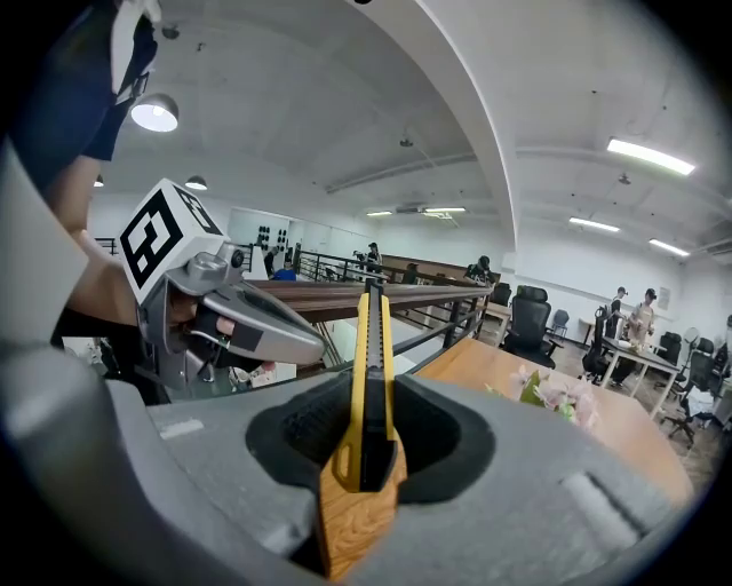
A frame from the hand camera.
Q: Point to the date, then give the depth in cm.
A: This photo doesn't show any date.
